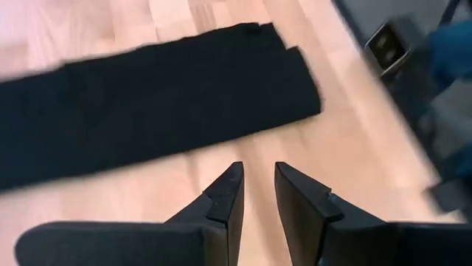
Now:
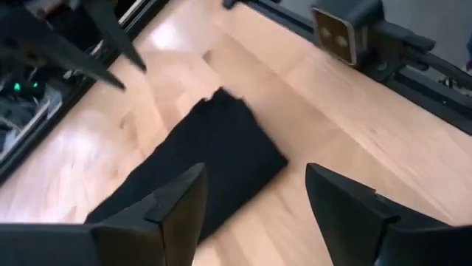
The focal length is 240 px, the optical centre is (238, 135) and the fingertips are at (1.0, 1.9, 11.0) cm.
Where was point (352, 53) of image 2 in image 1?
[388, 69]
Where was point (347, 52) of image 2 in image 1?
[386, 66]
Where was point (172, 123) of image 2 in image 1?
[204, 25]
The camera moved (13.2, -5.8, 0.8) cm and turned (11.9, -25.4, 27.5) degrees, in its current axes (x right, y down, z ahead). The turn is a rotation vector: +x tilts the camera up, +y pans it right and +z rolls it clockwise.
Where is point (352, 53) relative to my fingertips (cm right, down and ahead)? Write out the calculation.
Same point in image 1: (388, 69)
Lens distortion: small
Corrected for the turn = (388, 69) rotated by (-11.9, 25.4, -27.5) degrees = (512, -12)
Shift in x = 512 - 352 = 160 px
Pixels from centre = 512 - 238 = 274 px
Depth = (focal length * move right - pixels from centre * move ahead) / shift = (240 * 13.2 - 274 * 0.8) / 160 = (3168 - 219.2) / 160 = 2948.8 / 160 = 18.4 cm
Right of the camera ~ 8.9 cm
Down from the camera ~ -6.3 cm
Offset = (right, down, depth) - fingertips = (8.9, -6.3, 18.4) - (1.0, 1.9, 11.0) = (7.9, -8.2, 7.4) cm
Between the fingers? no
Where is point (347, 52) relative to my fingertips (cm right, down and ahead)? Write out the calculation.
Same point in image 1: (386, 66)
Lens distortion: small
Corrected for the turn = (386, 66) rotated by (-11.9, 25.4, -27.5) degrees = (506, -13)
Shift in x = 506 - 347 = 159 px
Pixels from centre = 506 - 238 = 268 px
Depth = (focal length * move right - pixels from centre * move ahead) / shift = (240 * 13.2 - 268 * 0.8) / 159 = (3168 - 214.4) / 159 = 2953.6 / 159 = 18.6 cm
Right of the camera ~ 8.6 cm
Down from the camera ~ -6.5 cm
Offset = (right, down, depth) - fingertips = (8.6, -6.5, 18.6) - (1.0, 1.9, 11.0) = (7.6, -8.4, 7.6) cm
Between the fingers? no
